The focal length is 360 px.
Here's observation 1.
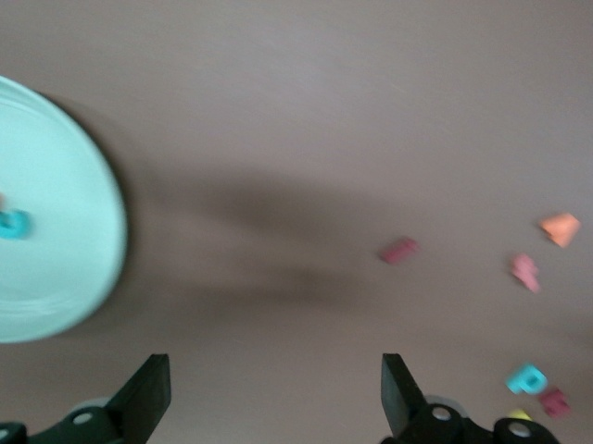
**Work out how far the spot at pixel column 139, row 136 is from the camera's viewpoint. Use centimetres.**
26.5

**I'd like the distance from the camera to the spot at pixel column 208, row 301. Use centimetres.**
30.2

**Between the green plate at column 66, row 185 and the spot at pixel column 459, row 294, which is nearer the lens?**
green plate at column 66, row 185

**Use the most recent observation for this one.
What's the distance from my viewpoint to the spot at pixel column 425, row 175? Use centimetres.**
28.5

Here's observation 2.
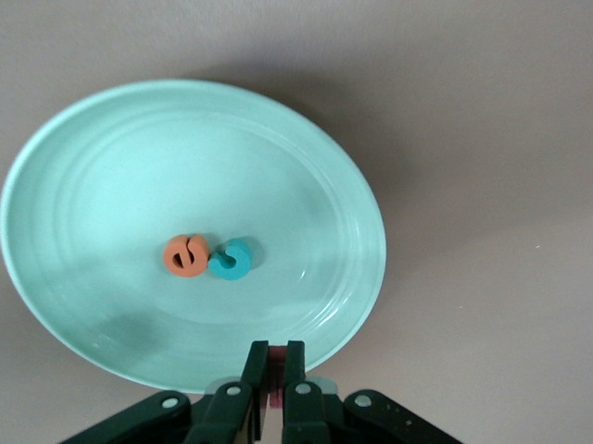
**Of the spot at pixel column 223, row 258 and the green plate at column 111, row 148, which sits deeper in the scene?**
spot at pixel column 223, row 258

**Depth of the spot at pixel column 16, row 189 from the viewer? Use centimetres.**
16.5

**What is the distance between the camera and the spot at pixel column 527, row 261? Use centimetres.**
23.9

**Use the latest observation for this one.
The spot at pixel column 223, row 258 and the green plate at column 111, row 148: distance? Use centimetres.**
8.4

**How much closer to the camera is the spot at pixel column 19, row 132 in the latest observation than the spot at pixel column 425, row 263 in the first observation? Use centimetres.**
12.6

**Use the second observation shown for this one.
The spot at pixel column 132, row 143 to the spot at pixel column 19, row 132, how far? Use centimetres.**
5.7

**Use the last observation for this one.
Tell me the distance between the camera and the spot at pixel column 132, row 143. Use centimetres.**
17.9

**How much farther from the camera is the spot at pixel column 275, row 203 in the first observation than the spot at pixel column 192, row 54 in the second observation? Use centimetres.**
11.7

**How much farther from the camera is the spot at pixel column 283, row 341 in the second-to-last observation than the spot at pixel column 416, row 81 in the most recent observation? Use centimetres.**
13.7

